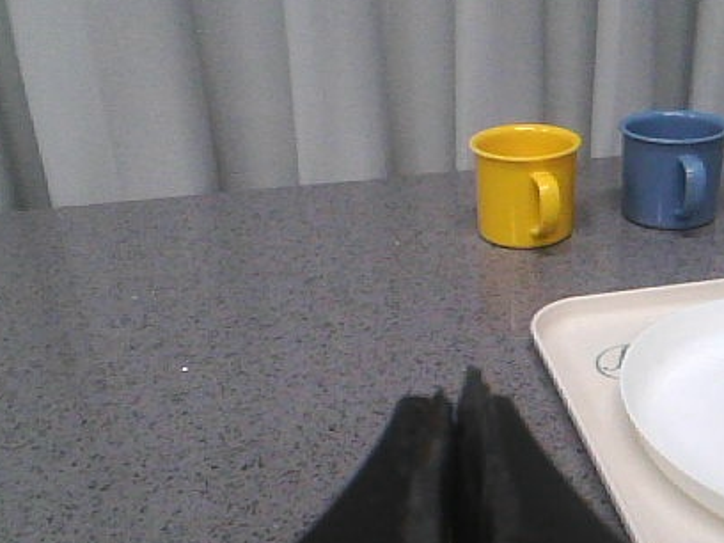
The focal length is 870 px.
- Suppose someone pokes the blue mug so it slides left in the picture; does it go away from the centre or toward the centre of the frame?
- toward the centre
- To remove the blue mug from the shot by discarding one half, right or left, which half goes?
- right
